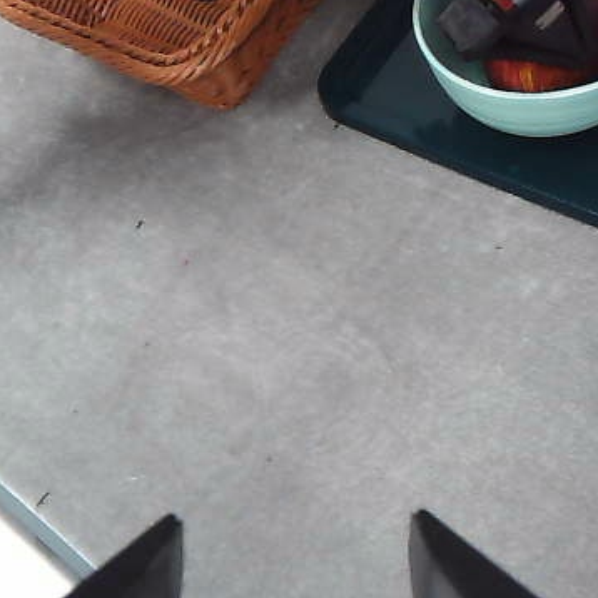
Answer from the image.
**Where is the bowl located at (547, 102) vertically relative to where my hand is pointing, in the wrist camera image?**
Up 58 mm

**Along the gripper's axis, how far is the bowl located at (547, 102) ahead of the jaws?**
216 mm

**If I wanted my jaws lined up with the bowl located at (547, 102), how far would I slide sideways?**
Right 102 mm

